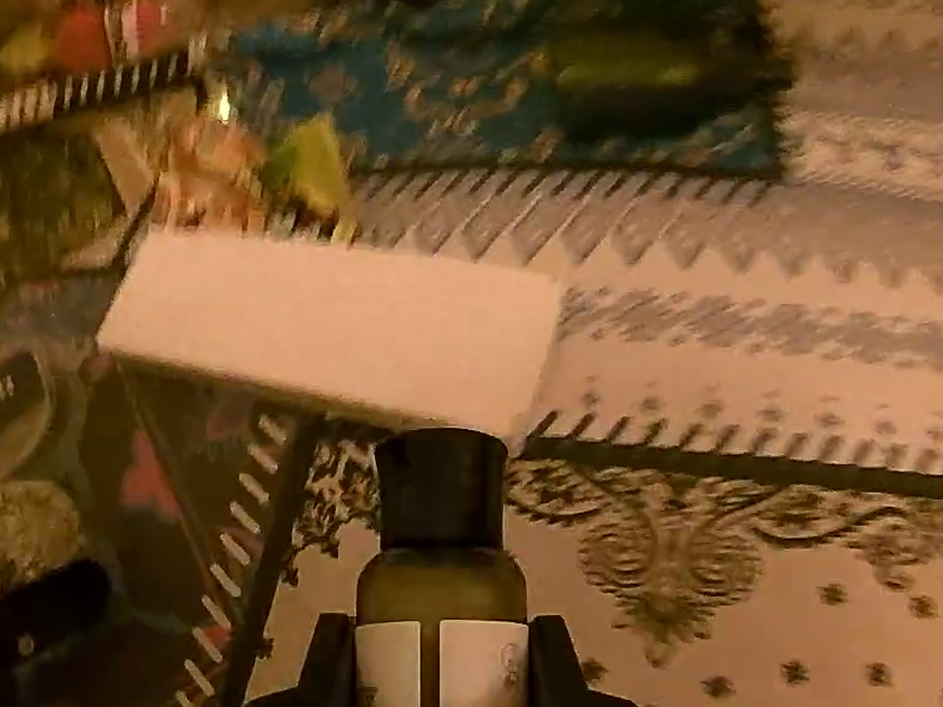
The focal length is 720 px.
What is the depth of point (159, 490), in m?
0.223
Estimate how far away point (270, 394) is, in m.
0.217
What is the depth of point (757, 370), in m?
0.190
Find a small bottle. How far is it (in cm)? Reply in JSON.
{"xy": [441, 641], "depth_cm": 10.3}
